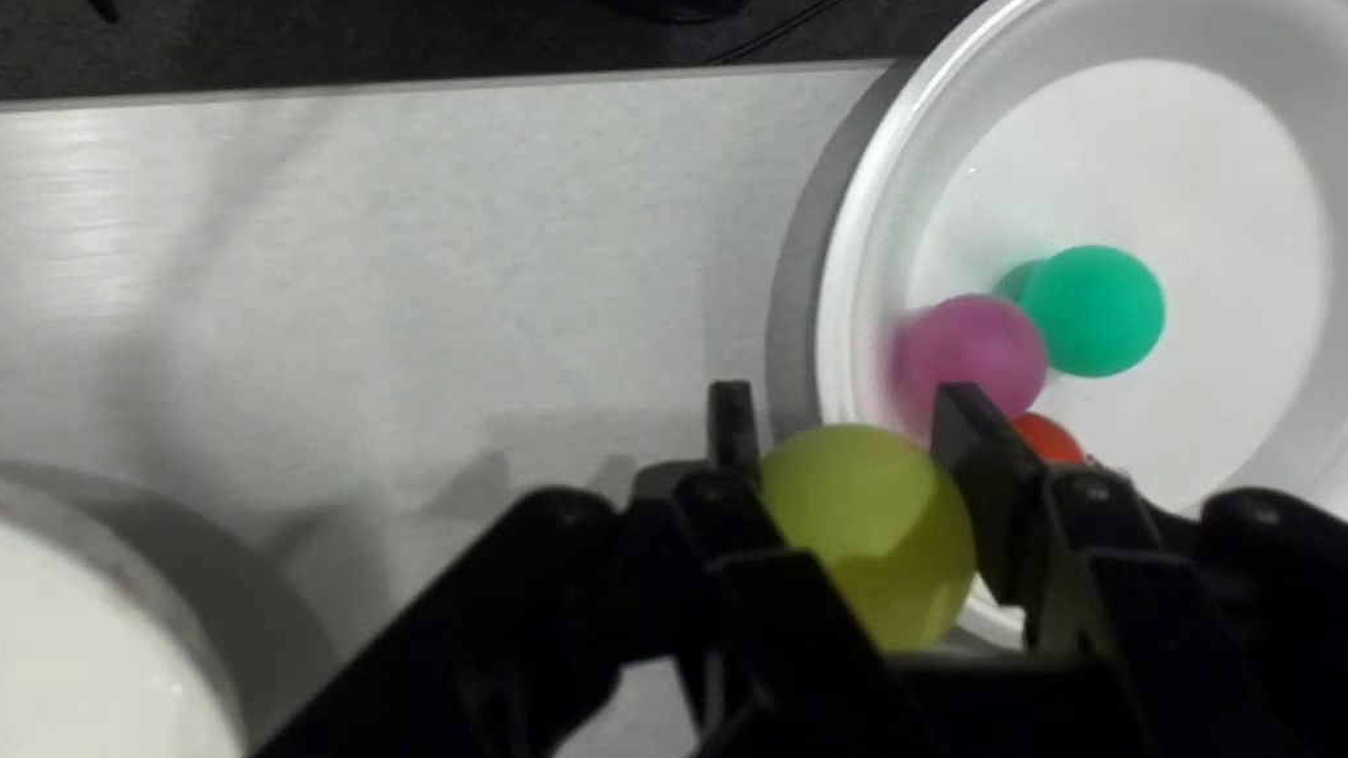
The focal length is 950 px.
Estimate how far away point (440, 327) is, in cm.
27.0
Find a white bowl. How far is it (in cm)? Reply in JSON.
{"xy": [1182, 105], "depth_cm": 30.2}
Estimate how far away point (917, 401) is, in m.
0.281
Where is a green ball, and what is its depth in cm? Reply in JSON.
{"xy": [1090, 300], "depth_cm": 27.2}
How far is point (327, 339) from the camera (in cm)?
26.3
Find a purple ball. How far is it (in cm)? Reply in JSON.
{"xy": [968, 342], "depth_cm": 26.9}
